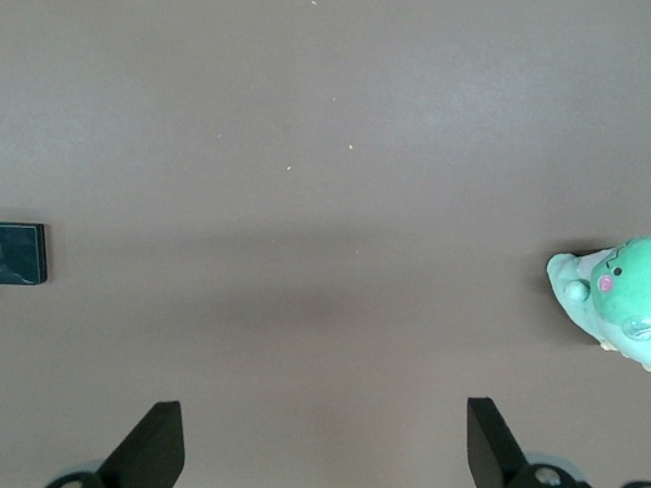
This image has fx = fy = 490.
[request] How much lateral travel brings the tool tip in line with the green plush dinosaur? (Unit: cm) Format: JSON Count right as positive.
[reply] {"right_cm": 27.2}
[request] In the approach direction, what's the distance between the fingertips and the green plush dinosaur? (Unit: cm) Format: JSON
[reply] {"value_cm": 27.7}
